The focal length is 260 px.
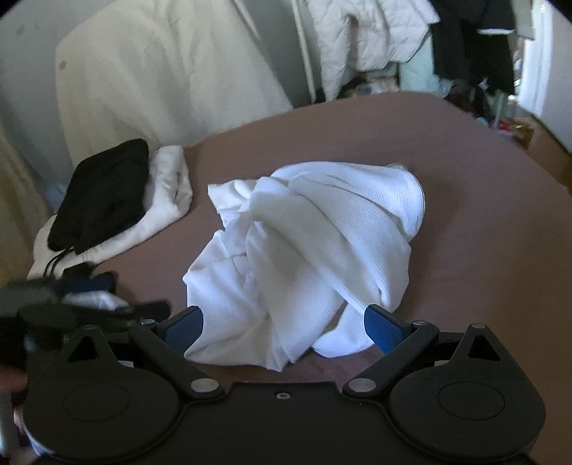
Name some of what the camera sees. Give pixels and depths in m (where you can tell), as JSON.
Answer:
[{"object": "folded black garment", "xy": [102, 195], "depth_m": 0.467}, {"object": "crumpled white garment", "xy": [307, 247]}, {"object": "brown bed sheet", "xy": [483, 250], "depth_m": 0.309}]

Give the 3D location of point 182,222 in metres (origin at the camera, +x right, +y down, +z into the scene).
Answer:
(-0.183, -0.049, 0.477)

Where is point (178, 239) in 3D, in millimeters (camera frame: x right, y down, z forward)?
(-181, -15, 450)

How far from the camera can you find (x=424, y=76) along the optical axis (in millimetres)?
890

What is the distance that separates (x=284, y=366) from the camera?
28.1 centimetres

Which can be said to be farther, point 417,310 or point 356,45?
point 356,45

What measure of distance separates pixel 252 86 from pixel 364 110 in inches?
15.82

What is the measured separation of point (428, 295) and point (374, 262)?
100mm

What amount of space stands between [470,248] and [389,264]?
6.56 inches

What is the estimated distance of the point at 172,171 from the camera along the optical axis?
53.2 cm

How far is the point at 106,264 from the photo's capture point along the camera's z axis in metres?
0.459

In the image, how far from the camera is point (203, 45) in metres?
0.664

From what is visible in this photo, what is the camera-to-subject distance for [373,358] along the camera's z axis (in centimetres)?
26.9

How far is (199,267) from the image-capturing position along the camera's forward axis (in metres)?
0.365

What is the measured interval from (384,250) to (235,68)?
2.657 feet

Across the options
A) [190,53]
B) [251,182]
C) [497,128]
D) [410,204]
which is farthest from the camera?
[497,128]

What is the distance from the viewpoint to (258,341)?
0.295 metres

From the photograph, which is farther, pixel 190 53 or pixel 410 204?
pixel 190 53
